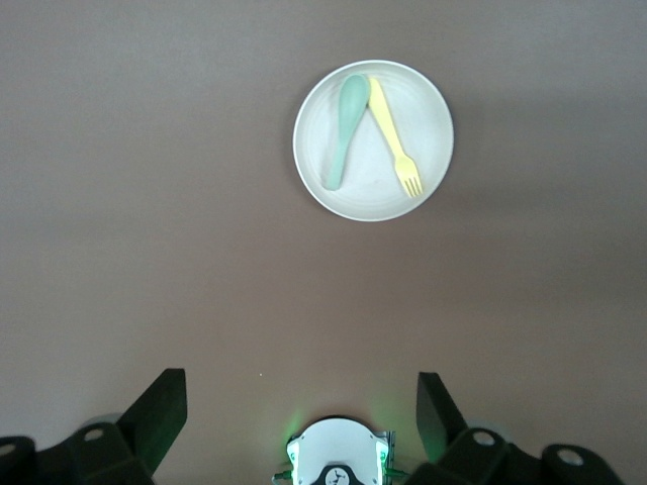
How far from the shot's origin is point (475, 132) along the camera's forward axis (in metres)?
0.504

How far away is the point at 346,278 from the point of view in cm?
59.1

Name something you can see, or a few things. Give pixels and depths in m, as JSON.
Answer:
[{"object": "plate", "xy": [425, 121], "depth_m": 0.497}]

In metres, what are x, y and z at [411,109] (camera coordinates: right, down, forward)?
(0.107, -0.173, 0.492)

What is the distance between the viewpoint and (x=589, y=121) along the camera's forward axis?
49.4 cm

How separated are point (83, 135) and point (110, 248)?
0.163m

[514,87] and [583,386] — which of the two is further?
[583,386]

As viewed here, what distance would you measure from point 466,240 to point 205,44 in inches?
16.92

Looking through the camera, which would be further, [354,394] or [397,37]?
[354,394]

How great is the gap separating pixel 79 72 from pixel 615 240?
29.75 inches

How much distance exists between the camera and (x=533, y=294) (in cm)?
59.3

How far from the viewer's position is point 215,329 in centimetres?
63.3

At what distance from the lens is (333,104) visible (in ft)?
1.617

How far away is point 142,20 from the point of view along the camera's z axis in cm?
46.2

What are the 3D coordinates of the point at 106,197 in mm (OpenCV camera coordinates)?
(-310, -70, 549)

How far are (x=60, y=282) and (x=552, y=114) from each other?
74.5 cm

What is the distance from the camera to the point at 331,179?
0.524m
